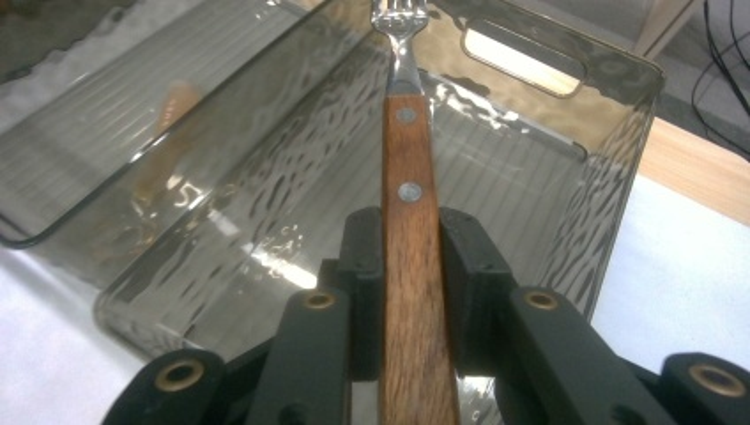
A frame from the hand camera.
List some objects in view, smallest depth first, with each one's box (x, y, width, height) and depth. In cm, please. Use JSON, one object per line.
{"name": "transparent gray plastic basket", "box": [0, 0, 368, 287], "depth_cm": 23.0}
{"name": "transparent gray plastic basket", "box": [35, 0, 628, 359], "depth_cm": 28.3}

